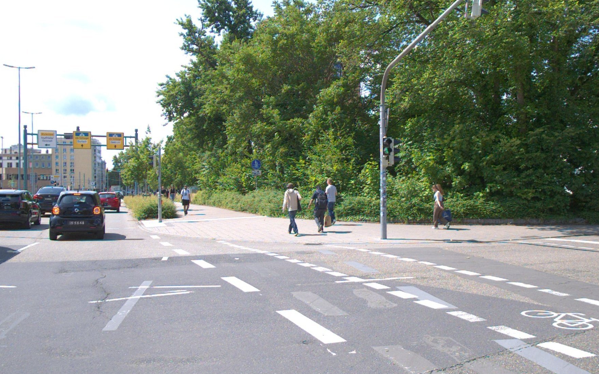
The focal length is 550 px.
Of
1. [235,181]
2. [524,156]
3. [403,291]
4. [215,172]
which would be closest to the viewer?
[403,291]

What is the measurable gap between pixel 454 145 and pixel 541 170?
11.7ft

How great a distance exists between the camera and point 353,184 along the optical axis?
1000 inches

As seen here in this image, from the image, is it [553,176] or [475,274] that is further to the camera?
[553,176]

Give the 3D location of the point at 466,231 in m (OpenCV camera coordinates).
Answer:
(5.98, 1.54, 19.71)

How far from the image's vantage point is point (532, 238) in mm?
17668

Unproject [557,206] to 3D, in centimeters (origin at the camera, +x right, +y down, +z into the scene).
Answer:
(1061, 76, 2268)

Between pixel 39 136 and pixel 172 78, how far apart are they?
1644 centimetres

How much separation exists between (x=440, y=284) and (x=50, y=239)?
47.0ft

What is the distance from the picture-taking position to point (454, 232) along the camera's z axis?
63.6ft

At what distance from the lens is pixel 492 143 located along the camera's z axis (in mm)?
23152

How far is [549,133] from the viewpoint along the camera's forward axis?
74.5 ft

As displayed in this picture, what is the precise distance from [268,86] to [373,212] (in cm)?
1407

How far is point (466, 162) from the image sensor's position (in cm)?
2301

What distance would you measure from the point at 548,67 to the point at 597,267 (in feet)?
48.0

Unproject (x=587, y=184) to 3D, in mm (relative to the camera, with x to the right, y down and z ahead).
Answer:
(11943, -108, 22884)

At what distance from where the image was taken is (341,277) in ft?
31.0

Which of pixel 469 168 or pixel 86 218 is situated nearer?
pixel 86 218

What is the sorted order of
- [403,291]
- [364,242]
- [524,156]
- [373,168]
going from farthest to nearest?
[373,168]
[524,156]
[364,242]
[403,291]

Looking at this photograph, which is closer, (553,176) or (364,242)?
(364,242)

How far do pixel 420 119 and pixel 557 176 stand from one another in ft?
24.0

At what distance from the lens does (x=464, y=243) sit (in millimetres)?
16014

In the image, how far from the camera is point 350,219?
24074mm
